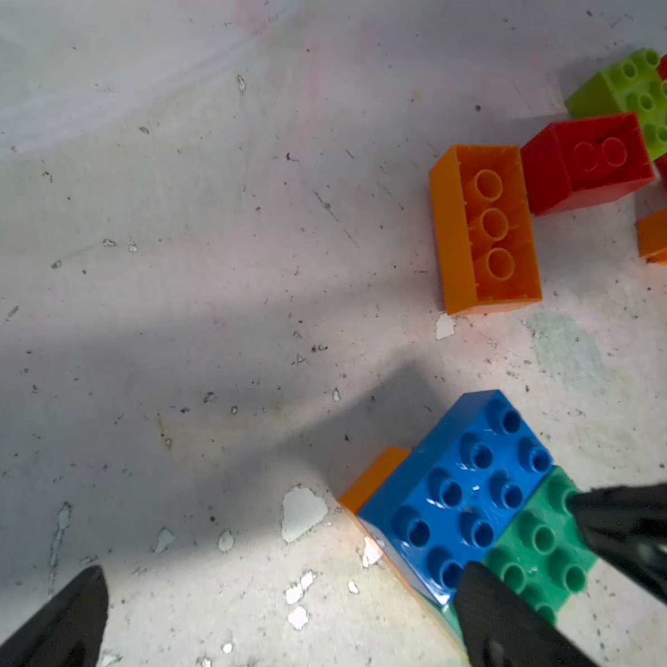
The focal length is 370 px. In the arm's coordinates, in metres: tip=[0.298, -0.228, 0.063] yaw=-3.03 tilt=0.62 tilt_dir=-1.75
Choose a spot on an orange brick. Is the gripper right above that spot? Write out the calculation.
Orange brick: at (489, 267)
Going straight down, the gripper lands at: (256, 510)
Gap right in the picture ≈ 0.097 m
Gap up in the picture ≈ 0.092 m
Picture right, in the arm's axes = (cos(yaw), sin(yaw)) = (cos(-3.03), sin(-3.03)) = (-0.994, -0.111)
Picture up, in the arm's axes = (-sin(yaw), cos(yaw)) = (0.111, -0.994)
Move = gap right · picture right + gap up · picture up = 0.097 · (-0.994, -0.111) + 0.092 · (0.111, -0.994) = (-0.086, -0.102) m
New position = tip + move = (0.298, -0.228) + (-0.086, -0.102) = (0.212, -0.330) m
Distance to move = √((-0.086)² + (-0.102)²) = 0.133 m
Lined up (within 0.02 m)? 0.133 ≥ 0.02, so no
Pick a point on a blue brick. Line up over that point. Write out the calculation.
Blue brick: at (444, 506)
Going straight down, the gripper lands at: (256, 510)
Gap right in the picture ≈ 0.053 m
Gap up in the picture ≈ 0.009 m
Picture right, in the arm's axes = (cos(yaw), sin(yaw)) = (cos(-3.03), sin(-3.03)) = (-0.994, -0.111)
Picture up, in the arm's axes = (-sin(yaw), cos(yaw)) = (0.111, -0.994)
Move = gap right · picture right + gap up · picture up = 0.053 · (-0.994, -0.111) + 0.009 · (0.111, -0.994) = (-0.052, -0.015) m
New position = tip + move = (0.298, -0.228) + (-0.052, -0.015) = (0.246, -0.243) m
Distance to move = √((-0.052)² + (-0.015)²) = 0.054 m
Lined up before the move (within 0.02 m)? 0.054 ≥ 0.02, so no
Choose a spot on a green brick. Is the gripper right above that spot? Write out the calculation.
Green brick: at (541, 559)
Going straight down, the gripper lands at: (256, 510)
Gap right in the picture ≈ 0.090 m
Gap up in the picture ≈ -0.009 m
Picture right, in the arm's axes = (cos(yaw), sin(yaw)) = (cos(-3.03), sin(-3.03)) = (-0.994, -0.111)
Picture up, in the arm's axes = (-sin(yaw), cos(yaw)) = (0.111, -0.994)
Move = gap right · picture right + gap up · picture up = 0.090 · (-0.994, -0.111) + (-0.009) · (0.111, -0.994) = (-0.090, -0.001) m
New position = tip + move = (0.298, -0.228) + (-0.090, -0.001) = (0.208, -0.229) m
Distance to move = √((-0.090)² + (-0.001)²) = 0.090 m
Lined up (within 0.02 m)? 0.090 ≥ 0.02, so no
